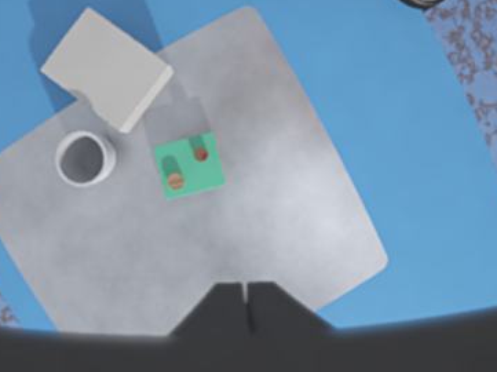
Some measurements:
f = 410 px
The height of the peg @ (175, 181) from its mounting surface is 9 mm.
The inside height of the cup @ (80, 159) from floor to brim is 58 mm.
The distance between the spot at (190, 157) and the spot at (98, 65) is 126 mm.
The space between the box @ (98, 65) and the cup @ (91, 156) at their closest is 15 mm.
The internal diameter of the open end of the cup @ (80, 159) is 43 mm.
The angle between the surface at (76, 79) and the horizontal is 0 degrees.
